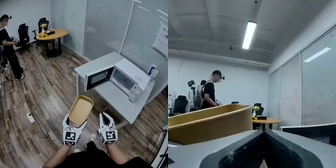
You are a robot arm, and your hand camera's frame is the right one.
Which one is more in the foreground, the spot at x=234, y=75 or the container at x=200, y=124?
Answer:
The container at x=200, y=124
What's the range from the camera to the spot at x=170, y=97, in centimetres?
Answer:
334.2 centimetres
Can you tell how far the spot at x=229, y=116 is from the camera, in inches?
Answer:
5.8 inches
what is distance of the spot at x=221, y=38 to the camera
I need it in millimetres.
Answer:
3856 millimetres
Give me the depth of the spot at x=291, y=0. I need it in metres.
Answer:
1.925 metres
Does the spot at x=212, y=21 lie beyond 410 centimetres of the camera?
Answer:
No
